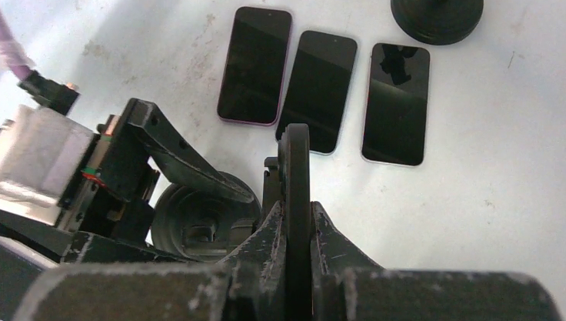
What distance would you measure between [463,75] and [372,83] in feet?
0.37

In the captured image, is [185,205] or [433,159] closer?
[185,205]

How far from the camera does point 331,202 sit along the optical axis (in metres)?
0.36

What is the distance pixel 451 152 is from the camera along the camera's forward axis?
366 millimetres

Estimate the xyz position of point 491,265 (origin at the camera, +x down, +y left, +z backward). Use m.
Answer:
(0.112, -0.222, -0.337)

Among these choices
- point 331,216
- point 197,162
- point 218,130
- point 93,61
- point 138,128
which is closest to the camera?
point 138,128

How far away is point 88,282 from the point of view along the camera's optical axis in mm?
35

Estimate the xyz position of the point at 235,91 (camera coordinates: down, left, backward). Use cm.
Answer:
(-8.0, 5.4, -39.0)

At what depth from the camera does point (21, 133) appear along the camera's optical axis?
0.15 metres

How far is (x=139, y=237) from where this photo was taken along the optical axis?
263 millimetres

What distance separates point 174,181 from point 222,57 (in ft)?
0.61

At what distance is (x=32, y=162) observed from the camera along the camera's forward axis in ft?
0.50

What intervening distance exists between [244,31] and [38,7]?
0.870ft

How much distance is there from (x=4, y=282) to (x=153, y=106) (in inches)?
11.37

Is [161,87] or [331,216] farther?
[161,87]

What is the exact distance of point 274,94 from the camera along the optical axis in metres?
0.39

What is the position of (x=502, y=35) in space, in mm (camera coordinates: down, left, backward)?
(-155, -273, -398)

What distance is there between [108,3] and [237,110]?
0.735 feet

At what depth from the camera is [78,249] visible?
7.28 inches

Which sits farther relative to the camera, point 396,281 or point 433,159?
point 433,159

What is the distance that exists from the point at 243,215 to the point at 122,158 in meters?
0.14

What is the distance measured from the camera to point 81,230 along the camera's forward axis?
0.650 feet

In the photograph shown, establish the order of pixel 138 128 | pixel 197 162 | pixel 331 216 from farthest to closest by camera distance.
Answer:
pixel 331 216
pixel 197 162
pixel 138 128
